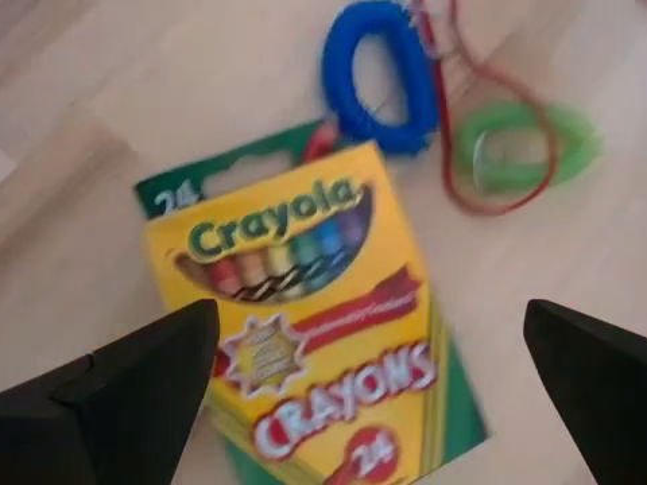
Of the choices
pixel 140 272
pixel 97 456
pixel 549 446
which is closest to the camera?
pixel 97 456

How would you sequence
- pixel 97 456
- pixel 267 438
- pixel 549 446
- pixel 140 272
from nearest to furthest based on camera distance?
1. pixel 97 456
2. pixel 267 438
3. pixel 140 272
4. pixel 549 446

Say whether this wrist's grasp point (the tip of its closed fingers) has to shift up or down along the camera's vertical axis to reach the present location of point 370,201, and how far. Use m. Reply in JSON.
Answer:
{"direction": "up", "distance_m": 0.032}

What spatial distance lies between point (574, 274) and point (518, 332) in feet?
0.11

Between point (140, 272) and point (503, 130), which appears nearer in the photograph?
point (140, 272)

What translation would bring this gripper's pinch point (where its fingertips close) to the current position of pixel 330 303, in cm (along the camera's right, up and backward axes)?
(-1.1, 0.3, -1.4)

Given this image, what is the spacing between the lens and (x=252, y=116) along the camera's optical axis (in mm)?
153

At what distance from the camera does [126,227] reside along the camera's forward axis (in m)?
0.14

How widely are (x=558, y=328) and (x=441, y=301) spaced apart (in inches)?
2.69

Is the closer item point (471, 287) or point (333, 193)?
point (333, 193)

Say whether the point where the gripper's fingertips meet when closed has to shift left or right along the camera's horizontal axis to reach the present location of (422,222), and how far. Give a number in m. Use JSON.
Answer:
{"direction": "right", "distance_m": 0.023}

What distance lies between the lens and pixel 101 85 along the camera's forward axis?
0.14m

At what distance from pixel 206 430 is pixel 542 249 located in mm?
139

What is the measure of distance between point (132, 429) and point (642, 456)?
8.4cm

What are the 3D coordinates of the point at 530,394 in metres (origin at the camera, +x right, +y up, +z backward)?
(0.079, -0.058, -0.162)

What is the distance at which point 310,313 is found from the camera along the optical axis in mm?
121

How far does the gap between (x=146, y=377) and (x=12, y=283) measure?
89 mm

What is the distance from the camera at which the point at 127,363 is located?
73 mm

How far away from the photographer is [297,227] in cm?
12.3

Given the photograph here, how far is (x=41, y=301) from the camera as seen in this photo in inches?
5.32

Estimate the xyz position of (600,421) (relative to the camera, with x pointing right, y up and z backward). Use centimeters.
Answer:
(5.2, -3.4, -8.0)

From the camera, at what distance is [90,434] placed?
6.1 centimetres

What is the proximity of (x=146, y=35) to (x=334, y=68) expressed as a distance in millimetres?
65

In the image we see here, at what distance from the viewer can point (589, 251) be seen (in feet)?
0.57

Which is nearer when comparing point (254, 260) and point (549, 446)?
point (254, 260)

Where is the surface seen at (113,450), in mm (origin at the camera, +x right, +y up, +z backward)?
(-32, -32, -66)

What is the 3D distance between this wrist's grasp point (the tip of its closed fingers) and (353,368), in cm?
2.1
